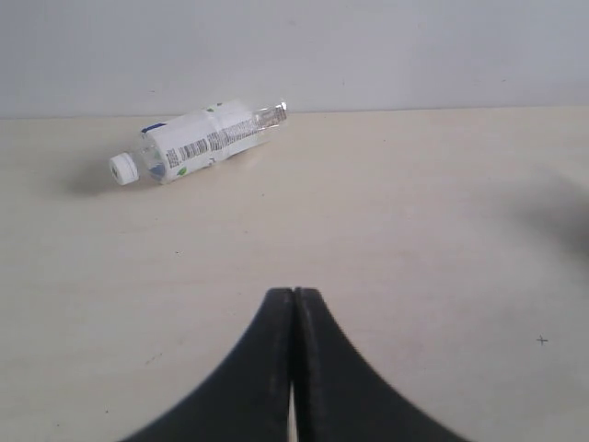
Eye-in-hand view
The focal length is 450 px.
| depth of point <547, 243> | 0.480 meters |
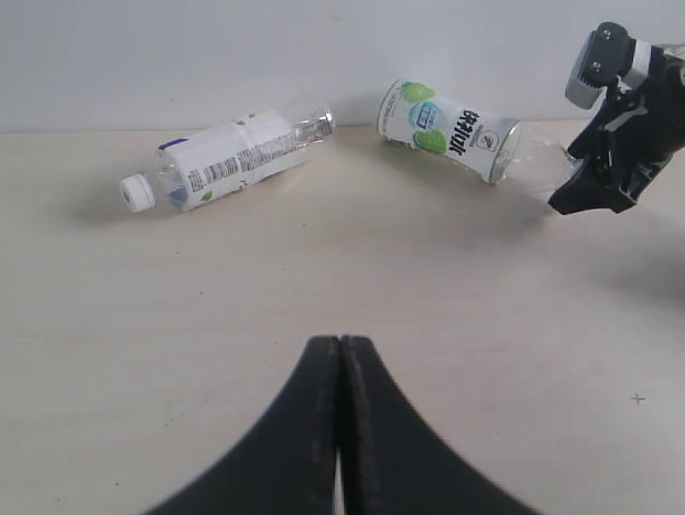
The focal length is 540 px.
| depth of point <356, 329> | 0.417 meters |
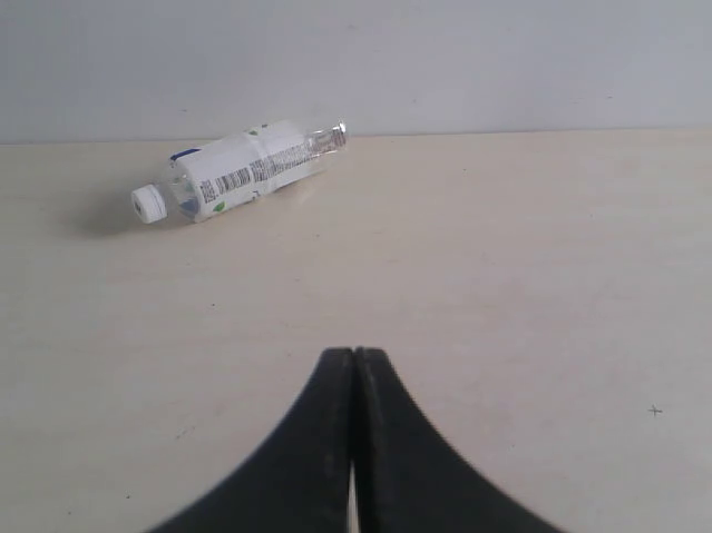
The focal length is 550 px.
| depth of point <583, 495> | 0.345 meters |
